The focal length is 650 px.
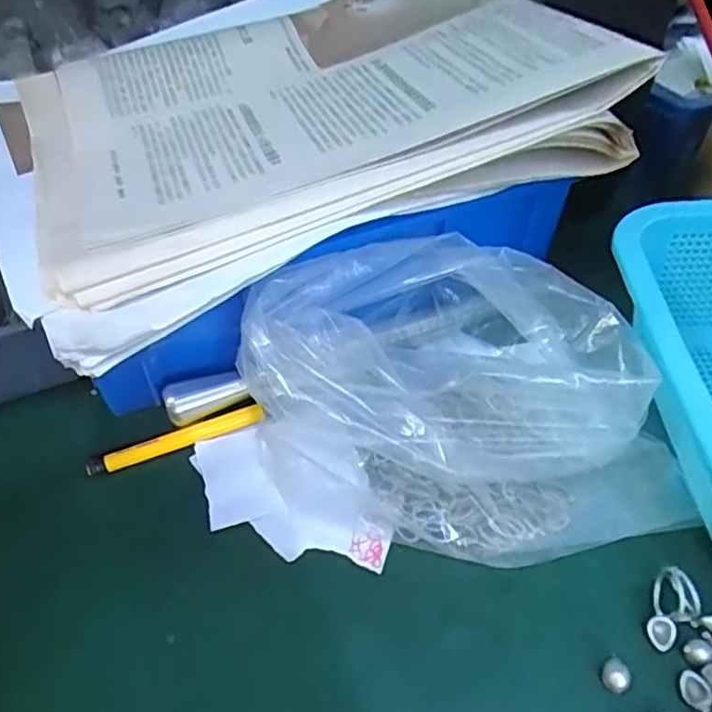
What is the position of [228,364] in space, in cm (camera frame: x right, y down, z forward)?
(-6.8, 0.4, 33.9)

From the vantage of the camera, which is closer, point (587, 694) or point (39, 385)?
point (587, 694)

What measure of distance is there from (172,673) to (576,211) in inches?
14.60

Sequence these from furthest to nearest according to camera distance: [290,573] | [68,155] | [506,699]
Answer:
[68,155], [290,573], [506,699]

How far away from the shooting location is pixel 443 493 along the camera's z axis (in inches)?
11.93

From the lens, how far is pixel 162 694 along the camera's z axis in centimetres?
24.9

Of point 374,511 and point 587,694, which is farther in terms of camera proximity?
point 374,511

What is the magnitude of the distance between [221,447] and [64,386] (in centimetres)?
10.0

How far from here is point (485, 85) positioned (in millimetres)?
288

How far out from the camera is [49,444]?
32.4 centimetres

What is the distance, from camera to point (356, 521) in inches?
11.65

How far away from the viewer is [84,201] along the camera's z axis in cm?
28.4

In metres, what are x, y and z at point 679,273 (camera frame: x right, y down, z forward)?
(0.165, -0.042, 0.342)

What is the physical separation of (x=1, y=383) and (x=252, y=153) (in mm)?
179

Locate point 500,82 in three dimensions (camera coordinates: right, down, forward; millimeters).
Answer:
(63, -121, 289)

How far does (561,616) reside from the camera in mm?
272

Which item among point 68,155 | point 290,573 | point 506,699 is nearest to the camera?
point 506,699

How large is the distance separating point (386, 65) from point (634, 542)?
0.260 metres

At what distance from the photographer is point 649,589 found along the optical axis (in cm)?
27.6

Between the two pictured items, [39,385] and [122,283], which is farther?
[39,385]

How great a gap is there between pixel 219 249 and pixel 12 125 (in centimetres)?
25.0

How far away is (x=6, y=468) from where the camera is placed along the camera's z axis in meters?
0.309
